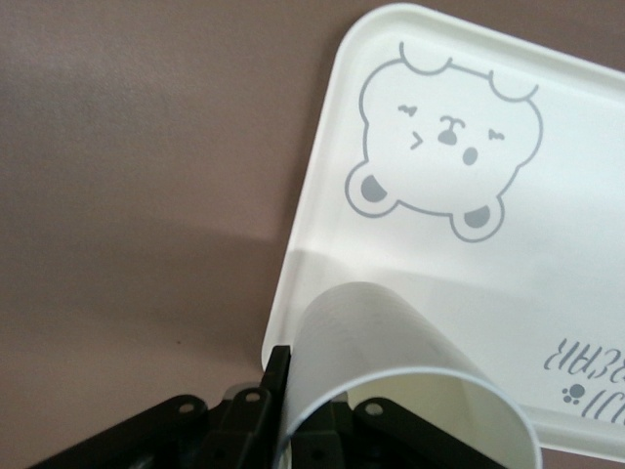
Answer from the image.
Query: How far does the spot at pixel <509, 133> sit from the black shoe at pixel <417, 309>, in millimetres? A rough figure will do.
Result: not in the image
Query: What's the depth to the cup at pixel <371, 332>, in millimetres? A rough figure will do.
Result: 146
